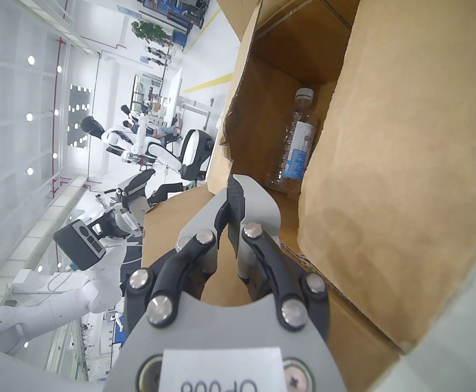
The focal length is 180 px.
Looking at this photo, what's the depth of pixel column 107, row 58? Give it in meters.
About 5.48 meters.
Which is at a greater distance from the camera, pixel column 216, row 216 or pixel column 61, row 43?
Pixel column 61, row 43.
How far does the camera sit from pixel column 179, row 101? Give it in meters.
About 1.99 meters.
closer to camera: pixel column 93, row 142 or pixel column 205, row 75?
Pixel column 205, row 75.
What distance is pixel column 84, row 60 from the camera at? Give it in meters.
About 5.40 meters.
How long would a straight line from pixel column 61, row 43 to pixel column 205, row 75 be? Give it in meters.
About 5.97 meters.
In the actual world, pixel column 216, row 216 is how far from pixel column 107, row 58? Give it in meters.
About 7.99 meters.
